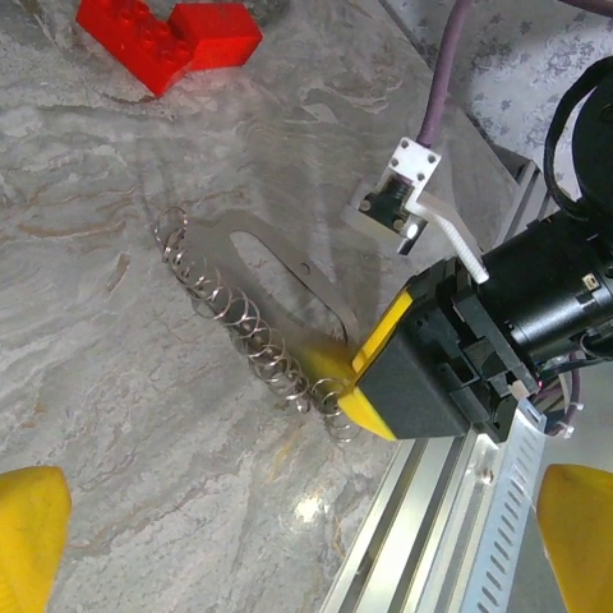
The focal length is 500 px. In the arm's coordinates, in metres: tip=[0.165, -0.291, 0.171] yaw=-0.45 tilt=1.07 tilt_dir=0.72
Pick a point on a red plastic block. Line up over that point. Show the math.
Red plastic block: pixel (221, 32)
Spot straight below the gripper: (89, 538)
Offset right in the image ~ 0.016 m
Offset up in the image ~ 0.300 m
Image right, in the arm's axes = (cos(yaw), sin(yaw)) = (cos(-0.45), sin(-0.45)) = (0.900, -0.435)
Image up, in the arm's axes = (-sin(yaw), cos(yaw)) = (0.435, 0.900)
Move = offset right * image right + offset up * image up = 0.016 * (0.900, -0.435) + 0.300 * (0.435, 0.900) = (0.145, 0.263) m
Goal = tip + move = (0.165, -0.291) + (0.145, 0.263) = (0.310, -0.028) m
Distance to move = sqrt(0.145**2 + 0.263**2) = 0.300 m
Lined up before moving (within 0.02 m)? 0.300 >= 0.02, so no
